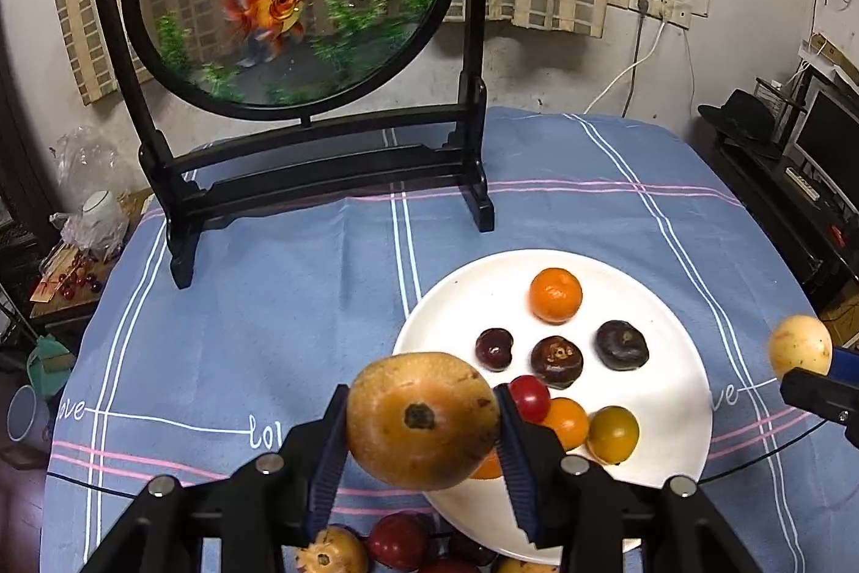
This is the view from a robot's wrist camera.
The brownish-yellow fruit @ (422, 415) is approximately 43 millimetres in width.
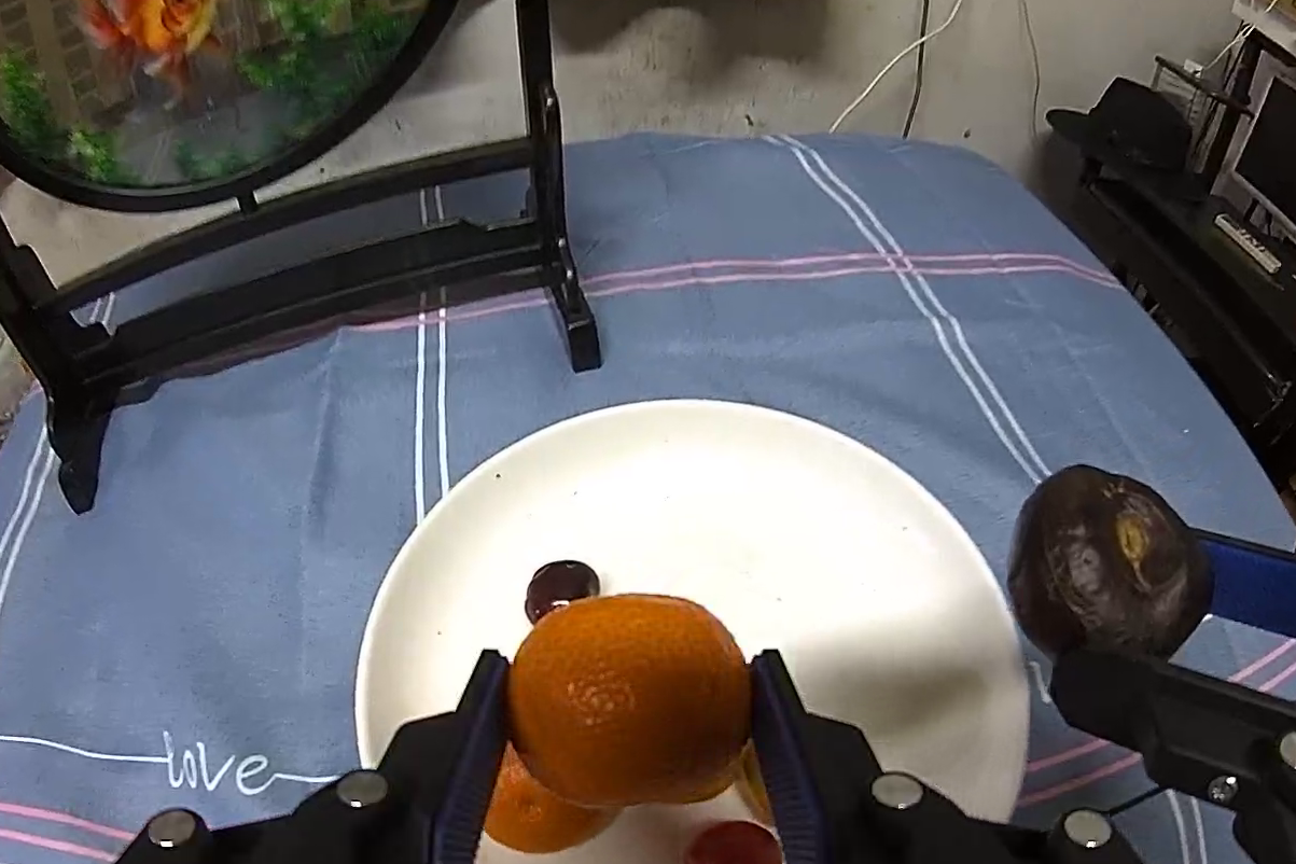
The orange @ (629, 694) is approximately 41 millimetres in width.
